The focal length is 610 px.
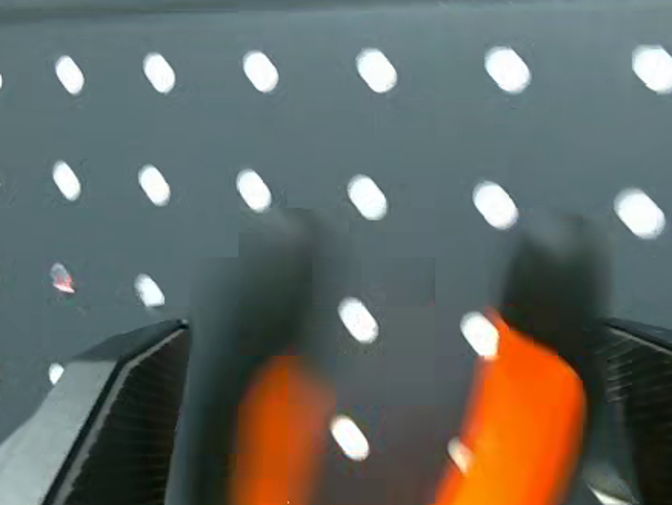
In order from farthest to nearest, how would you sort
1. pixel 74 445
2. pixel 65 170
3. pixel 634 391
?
1. pixel 65 170
2. pixel 634 391
3. pixel 74 445

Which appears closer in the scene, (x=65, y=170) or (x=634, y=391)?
(x=634, y=391)

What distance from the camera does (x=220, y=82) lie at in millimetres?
138

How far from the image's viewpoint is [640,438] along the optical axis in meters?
0.088

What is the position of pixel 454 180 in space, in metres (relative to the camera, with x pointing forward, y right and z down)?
(0.127, 0.025, -0.015)

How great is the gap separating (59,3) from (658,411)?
0.153 meters

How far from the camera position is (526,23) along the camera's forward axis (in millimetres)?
123

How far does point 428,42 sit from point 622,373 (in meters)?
0.075

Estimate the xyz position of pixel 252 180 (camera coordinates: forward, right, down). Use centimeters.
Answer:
(13.7, -1.9, -1.6)

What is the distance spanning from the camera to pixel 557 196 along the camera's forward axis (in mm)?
122

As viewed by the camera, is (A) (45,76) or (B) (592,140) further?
(A) (45,76)

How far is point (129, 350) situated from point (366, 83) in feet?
0.255

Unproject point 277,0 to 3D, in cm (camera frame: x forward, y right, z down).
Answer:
(13.4, -1.3, -5.5)

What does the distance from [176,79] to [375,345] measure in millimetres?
76

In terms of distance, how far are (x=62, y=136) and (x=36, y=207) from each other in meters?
0.019

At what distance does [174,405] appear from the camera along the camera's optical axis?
9.0cm

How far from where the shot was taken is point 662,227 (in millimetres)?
118

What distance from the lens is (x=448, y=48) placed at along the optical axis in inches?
4.97

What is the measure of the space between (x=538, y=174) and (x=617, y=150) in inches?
0.60

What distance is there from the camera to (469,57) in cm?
12.5

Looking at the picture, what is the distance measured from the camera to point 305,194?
0.441 feet

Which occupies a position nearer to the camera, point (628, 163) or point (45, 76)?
point (628, 163)

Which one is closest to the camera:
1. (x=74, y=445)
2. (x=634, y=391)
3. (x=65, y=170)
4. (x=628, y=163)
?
(x=74, y=445)
